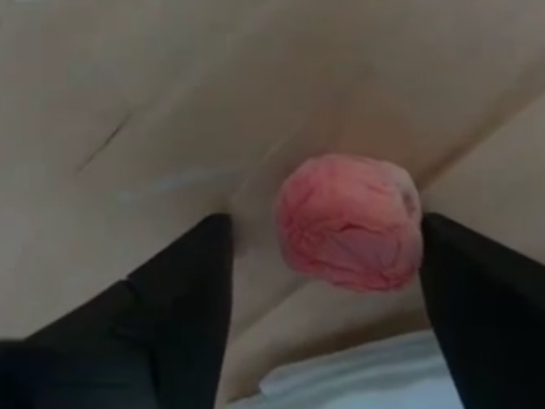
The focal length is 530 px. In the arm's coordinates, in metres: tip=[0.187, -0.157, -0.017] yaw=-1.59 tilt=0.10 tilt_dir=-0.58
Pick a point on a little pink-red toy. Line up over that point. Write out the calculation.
Little pink-red toy: at (347, 210)
Going straight down, the gripper lands at: (326, 241)
Gap right in the picture ≈ 0.000 m
Gap up in the picture ≈ 0.015 m
Picture right, in the arm's axes = (cos(yaw), sin(yaw)) = (cos(-1.59), sin(-1.59)) = (-0.019, -1.000)
Picture up, in the arm's axes = (-sin(yaw), cos(yaw)) = (1.000, -0.019)
Move = gap right · picture right + gap up · picture up = 0.000 · (-0.019, -1.000) + 0.015 · (1.000, -0.019) = (0.015, 0.000) m
New position = tip + move = (0.187, -0.157) + (0.015, 0.000) = (0.202, -0.157) m
Length of the move = √(0.015² + 0.000²) = 0.015 m
Lined up to begin with (within 0.02 m)? 0.015 < 0.02, so yes
